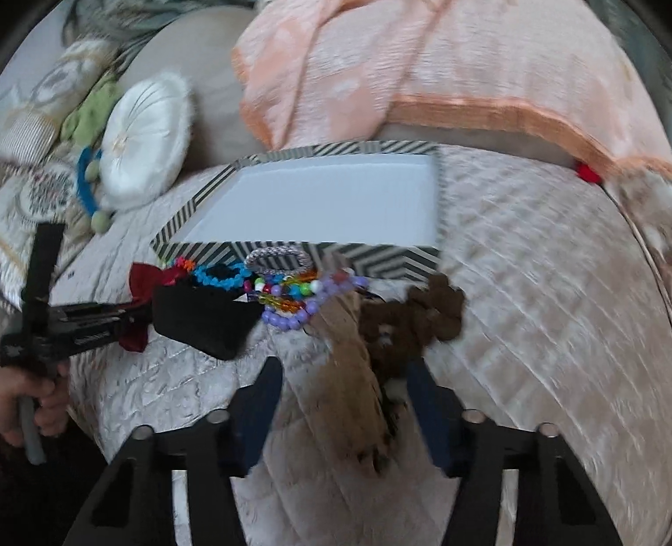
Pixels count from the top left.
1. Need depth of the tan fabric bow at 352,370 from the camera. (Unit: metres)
Roughly 0.129 metres.
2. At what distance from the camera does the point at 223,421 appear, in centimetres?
6.9 centimetres from the camera.
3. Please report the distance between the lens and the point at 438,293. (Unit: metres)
That's 0.154 metres.
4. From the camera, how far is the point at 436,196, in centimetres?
About 27.0 centimetres.
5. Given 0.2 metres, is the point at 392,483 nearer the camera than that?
Yes
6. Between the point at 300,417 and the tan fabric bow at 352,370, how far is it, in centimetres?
About 5.0 centimetres.
